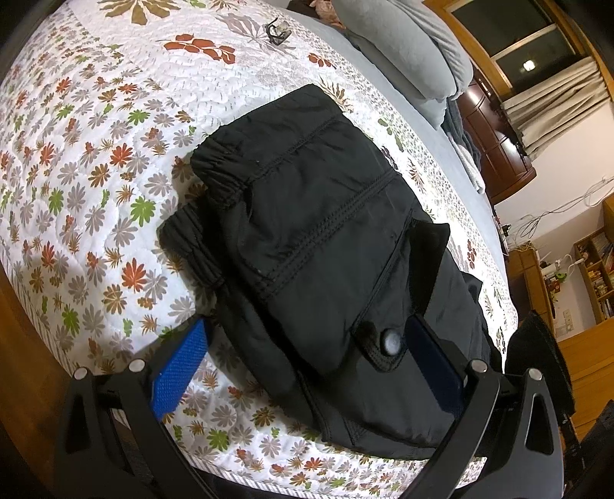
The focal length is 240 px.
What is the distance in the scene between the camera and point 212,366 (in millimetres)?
101

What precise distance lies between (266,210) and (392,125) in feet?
1.772

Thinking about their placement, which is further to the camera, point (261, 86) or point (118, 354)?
point (261, 86)

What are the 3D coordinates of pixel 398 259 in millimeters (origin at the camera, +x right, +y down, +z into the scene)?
(60, 5, 149)

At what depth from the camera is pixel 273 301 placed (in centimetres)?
8.9

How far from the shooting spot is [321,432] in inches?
3.87

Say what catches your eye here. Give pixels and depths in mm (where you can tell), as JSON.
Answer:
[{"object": "round snap", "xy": [392, 342], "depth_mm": 126}, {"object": "floral quilt", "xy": [88, 154]}]

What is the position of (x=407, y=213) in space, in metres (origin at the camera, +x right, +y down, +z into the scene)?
(0.076, -0.030, 0.168)

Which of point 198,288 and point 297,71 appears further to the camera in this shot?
point 297,71

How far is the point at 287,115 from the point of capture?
0.121 metres

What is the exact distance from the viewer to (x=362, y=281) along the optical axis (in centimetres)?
12.0

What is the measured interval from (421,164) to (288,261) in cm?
57.7

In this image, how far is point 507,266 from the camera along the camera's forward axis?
1836 millimetres

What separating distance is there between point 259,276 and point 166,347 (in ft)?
0.157

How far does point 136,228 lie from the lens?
9.0 centimetres

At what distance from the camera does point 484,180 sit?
1516 mm

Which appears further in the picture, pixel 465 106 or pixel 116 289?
pixel 465 106

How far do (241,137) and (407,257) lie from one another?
0.130 m
